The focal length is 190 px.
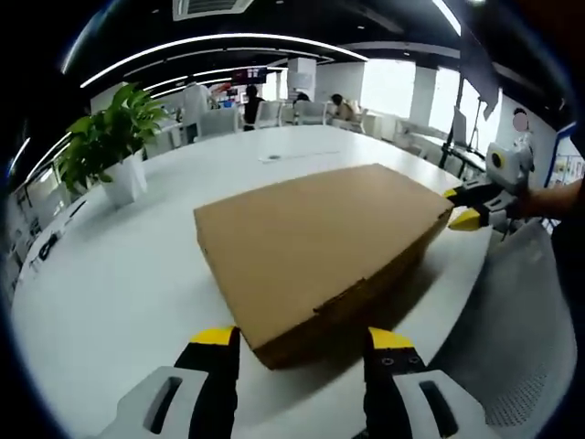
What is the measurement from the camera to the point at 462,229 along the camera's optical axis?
19.3cm

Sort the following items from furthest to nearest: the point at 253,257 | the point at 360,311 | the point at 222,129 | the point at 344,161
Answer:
the point at 222,129, the point at 344,161, the point at 360,311, the point at 253,257

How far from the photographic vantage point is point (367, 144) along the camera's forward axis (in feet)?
2.628

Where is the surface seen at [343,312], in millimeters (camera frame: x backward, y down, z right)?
(-130, 51, 29)

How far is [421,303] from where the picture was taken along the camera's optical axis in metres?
0.205

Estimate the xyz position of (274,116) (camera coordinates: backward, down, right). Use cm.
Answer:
(-226.3, -171.3, -38.9)

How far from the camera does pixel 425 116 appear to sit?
3.001 metres

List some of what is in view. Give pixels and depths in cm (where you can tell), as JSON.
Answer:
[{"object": "closed brown cardboard shoe box", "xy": [320, 233], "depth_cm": 15.2}, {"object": "white table", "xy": [119, 283]}, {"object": "potted green plant", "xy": [114, 146]}]

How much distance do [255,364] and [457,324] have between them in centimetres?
25.2

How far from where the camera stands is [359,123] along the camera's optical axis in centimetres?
290.8

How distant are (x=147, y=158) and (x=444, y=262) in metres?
3.393

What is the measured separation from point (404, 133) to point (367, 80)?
1843 mm

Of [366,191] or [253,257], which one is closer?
[253,257]

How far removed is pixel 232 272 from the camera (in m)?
0.125

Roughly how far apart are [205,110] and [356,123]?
8.167 feet

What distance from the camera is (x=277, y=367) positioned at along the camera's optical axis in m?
0.153

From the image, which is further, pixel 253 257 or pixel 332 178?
pixel 332 178

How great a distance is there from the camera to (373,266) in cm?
12.8
